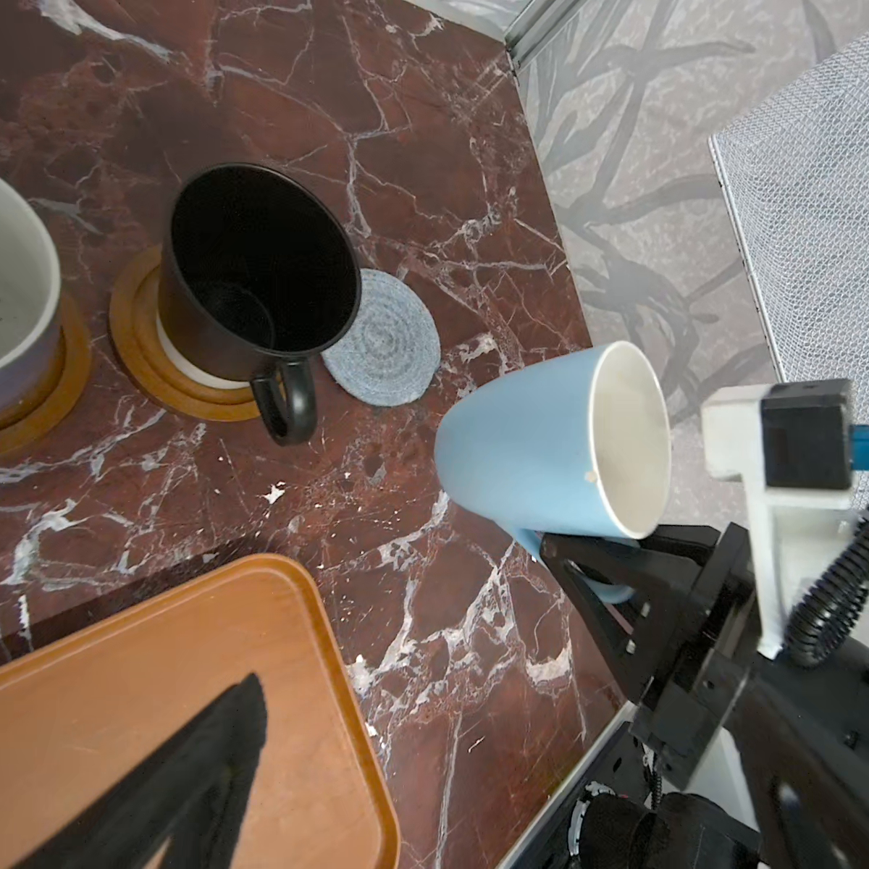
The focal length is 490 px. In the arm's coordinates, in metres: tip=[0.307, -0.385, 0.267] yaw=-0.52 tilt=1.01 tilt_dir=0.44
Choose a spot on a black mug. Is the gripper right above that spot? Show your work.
Black mug: pixel (255, 279)
Going straight down, the gripper lands at: (190, 640)
Gap right in the image ≈ -0.003 m
Gap up in the image ≈ 0.198 m
Image right, in the arm's axes = (cos(yaw), sin(yaw)) = (cos(-0.52), sin(-0.52)) = (0.868, -0.497)
Image up, in the arm's axes = (-sin(yaw), cos(yaw)) = (0.497, 0.868)
Move = gap right * image right + gap up * image up = -0.003 * (0.868, -0.497) + 0.198 * (0.497, 0.868) = (0.096, 0.173) m
Goal = tip + move = (0.307, -0.385) + (0.096, 0.173) = (0.403, -0.212) m
Distance to move = sqrt(0.096^2 + 0.173^2) = 0.198 m
Lined up (within 0.02 m)? 0.198 >= 0.02, so no
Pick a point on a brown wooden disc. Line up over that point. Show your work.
Brown wooden disc: pixel (135, 330)
Going straight down, the gripper lands at: (190, 640)
Gap right in the image ≈ -0.054 m
Gap up in the image ≈ 0.156 m
Image right, in the arm's axes = (cos(yaw), sin(yaw)) = (cos(-0.52), sin(-0.52)) = (0.868, -0.497)
Image up, in the arm's axes = (-sin(yaw), cos(yaw)) = (0.497, 0.868)
Move = gap right * image right + gap up * image up = -0.054 * (0.868, -0.497) + 0.156 * (0.497, 0.868) = (0.031, 0.162) m
Goal = tip + move = (0.307, -0.385) + (0.031, 0.162) = (0.338, -0.223) m
Distance to move = sqrt(0.031^2 + 0.162^2) = 0.165 m
Lined up before the move (within 0.02 m)? 0.165 >= 0.02, so no
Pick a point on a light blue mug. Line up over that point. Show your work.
Light blue mug: pixel (527, 450)
Going straight down, the gripper lands at: (190, 640)
Gap right in the image ≈ 0.077 m
Gap up in the image ≈ 0.076 m
Image right, in the arm's axes = (cos(yaw), sin(yaw)) = (cos(-0.52), sin(-0.52)) = (0.868, -0.497)
Image up, in the arm's axes = (-sin(yaw), cos(yaw)) = (0.497, 0.868)
Move = gap right * image right + gap up * image up = 0.077 * (0.868, -0.497) + 0.076 * (0.497, 0.868) = (0.105, 0.028) m
Goal = tip + move = (0.307, -0.385) + (0.105, 0.028) = (0.412, -0.357) m
Distance to move = sqrt(0.105^2 + 0.028^2) = 0.109 m
Lined up before the move (within 0.02 m)? 0.109 >= 0.02, so no
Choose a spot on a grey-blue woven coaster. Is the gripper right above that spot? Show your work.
Grey-blue woven coaster: pixel (385, 342)
Going straight down, the gripper lands at: (190, 640)
Gap right in the image ≈ 0.102 m
Gap up in the image ≈ 0.201 m
Image right, in the arm's axes = (cos(yaw), sin(yaw)) = (cos(-0.52), sin(-0.52)) = (0.868, -0.497)
Image up, in the arm's axes = (-sin(yaw), cos(yaw)) = (0.497, 0.868)
Move = gap right * image right + gap up * image up = 0.102 * (0.868, -0.497) + 0.201 * (0.497, 0.868) = (0.188, 0.124) m
Goal = tip + move = (0.307, -0.385) + (0.188, 0.124) = (0.495, -0.261) m
Distance to move = sqrt(0.188^2 + 0.124^2) = 0.225 m
Lined up (within 0.02 m)? 0.225 >= 0.02, so no
